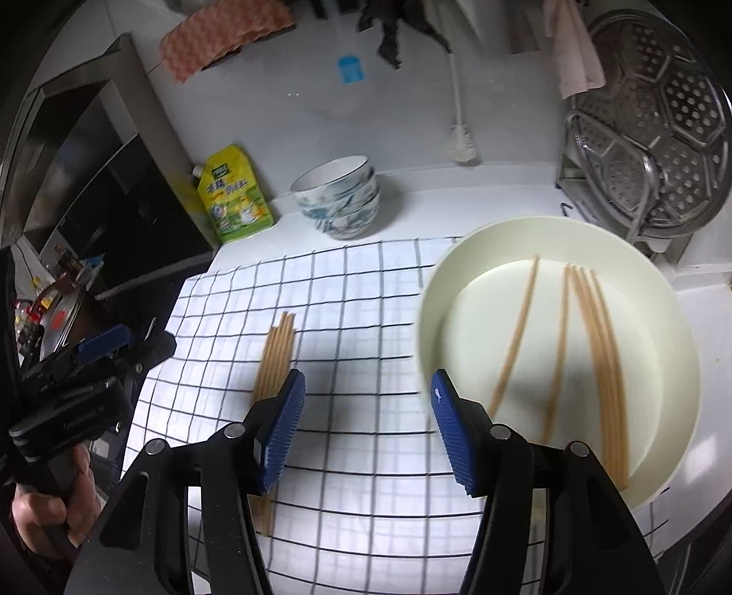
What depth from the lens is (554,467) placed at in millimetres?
60

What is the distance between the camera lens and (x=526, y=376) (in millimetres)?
214

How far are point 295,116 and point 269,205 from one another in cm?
18.1

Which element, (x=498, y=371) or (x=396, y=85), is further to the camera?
(x=396, y=85)

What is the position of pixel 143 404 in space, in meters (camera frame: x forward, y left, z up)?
(0.304, 0.334, -0.138)

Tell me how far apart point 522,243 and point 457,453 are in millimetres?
264

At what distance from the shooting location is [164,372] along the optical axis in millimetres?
334

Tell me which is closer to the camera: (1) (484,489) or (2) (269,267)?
(1) (484,489)

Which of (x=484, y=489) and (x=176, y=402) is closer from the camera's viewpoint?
(x=484, y=489)

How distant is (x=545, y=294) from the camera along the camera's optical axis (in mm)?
253

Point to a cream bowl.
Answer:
(677,321)

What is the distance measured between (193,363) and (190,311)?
10.6 cm

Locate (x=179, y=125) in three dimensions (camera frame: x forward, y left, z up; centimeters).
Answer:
(33.7, 34.1, 33.7)

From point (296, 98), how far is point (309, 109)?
2.9cm

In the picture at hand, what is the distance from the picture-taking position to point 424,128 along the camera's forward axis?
368 millimetres

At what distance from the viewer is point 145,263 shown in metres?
0.51

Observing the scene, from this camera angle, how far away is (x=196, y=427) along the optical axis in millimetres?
278

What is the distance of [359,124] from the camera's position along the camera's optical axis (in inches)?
14.59
